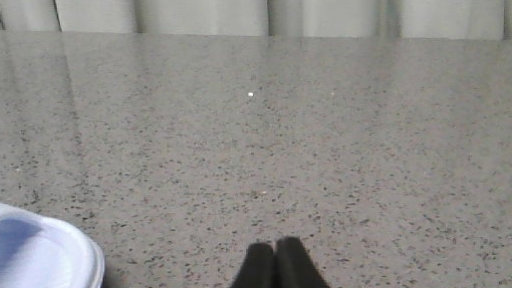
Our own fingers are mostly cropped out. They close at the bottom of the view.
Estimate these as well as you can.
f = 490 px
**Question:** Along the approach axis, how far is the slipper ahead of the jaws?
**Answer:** 0.078 meters

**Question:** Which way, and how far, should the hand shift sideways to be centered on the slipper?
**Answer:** left by 0.104 meters

